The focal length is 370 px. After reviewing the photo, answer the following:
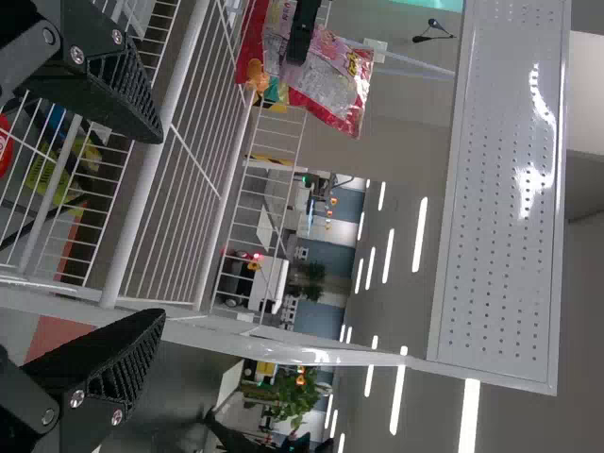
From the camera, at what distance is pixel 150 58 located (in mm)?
666

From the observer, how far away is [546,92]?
63.7 cm

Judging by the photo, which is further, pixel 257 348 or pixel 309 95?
pixel 309 95

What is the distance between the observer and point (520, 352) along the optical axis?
0.537 meters

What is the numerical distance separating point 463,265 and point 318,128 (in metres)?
1.519

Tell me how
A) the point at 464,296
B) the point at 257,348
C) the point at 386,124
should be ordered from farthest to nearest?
the point at 386,124 > the point at 464,296 > the point at 257,348

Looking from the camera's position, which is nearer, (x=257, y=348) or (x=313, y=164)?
(x=257, y=348)

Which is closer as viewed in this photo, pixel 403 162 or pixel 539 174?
pixel 539 174

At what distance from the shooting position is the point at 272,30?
532 mm

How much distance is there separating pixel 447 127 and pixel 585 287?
56.39 inches

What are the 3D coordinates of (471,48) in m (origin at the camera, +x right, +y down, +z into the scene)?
(0.292, -0.312, 0.652)

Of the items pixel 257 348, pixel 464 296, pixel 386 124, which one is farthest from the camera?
pixel 386 124

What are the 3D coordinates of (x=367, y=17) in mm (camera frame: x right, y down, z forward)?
(310, -1048, 1866)

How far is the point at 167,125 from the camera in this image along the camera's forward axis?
33.6cm

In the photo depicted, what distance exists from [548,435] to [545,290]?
2.349 m

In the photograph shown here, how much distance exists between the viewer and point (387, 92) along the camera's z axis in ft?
5.763

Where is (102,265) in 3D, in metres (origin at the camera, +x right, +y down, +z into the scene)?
(-0.331, 0.068, 0.601)

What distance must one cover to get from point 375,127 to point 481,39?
3.906 feet

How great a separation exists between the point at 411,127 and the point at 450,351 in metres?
1.431

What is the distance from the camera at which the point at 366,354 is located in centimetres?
39.6

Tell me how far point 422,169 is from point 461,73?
1591mm

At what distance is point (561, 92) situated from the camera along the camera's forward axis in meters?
0.639

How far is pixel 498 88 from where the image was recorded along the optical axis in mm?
636
